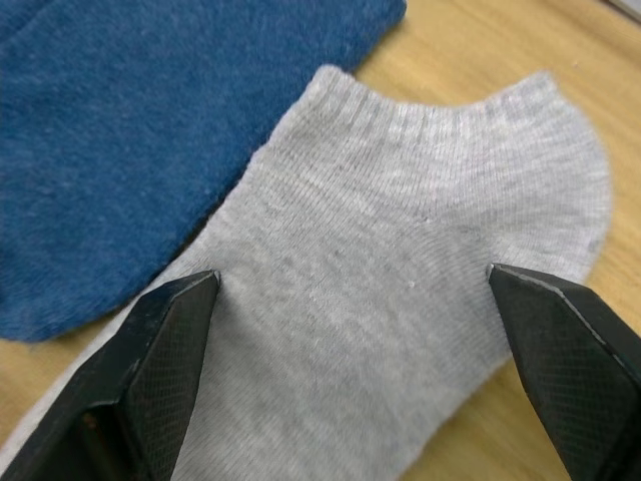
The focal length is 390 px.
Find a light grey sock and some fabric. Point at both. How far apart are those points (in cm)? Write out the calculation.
Light grey sock: at (357, 234), depth ≈ 10.7 cm
Fabric: at (138, 104), depth ≈ 12.5 cm
Difference across the image ≈ 8.1 cm
Depth difference = 12.5 − 10.7 = 1.8 cm
Total distance = √(difference across the image² + depth difference²) = √(8.1² + 1.8²) = 8.3 cm
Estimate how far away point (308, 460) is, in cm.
9.7
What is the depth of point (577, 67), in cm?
14.5
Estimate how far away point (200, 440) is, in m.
0.096
